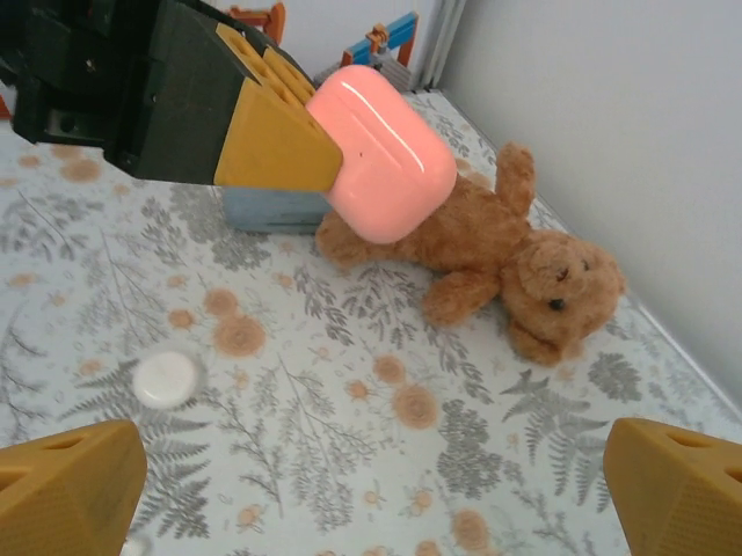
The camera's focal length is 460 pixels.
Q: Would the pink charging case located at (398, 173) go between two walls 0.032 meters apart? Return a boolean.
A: False
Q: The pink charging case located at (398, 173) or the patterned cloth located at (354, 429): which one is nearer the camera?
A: pink charging case
